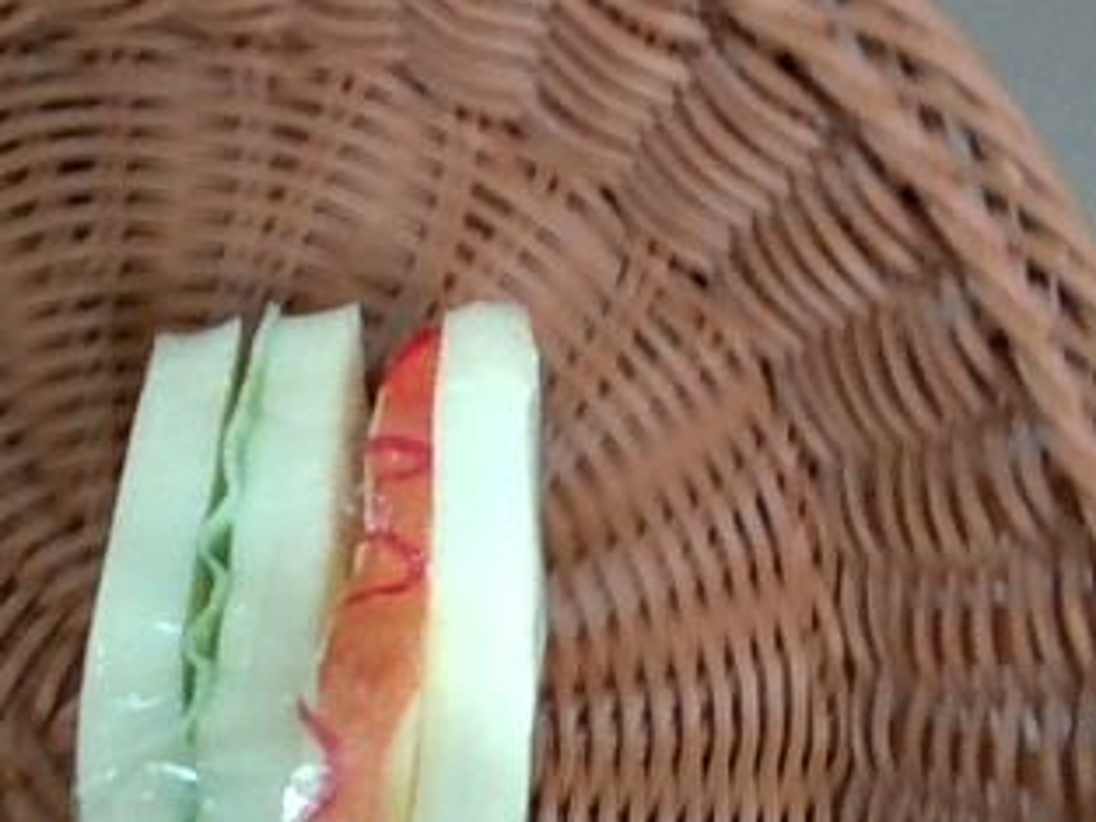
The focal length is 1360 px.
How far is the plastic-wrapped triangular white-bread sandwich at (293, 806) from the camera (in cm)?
13.7
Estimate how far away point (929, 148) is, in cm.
16.6
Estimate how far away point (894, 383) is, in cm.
19.2
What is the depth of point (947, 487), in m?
0.195
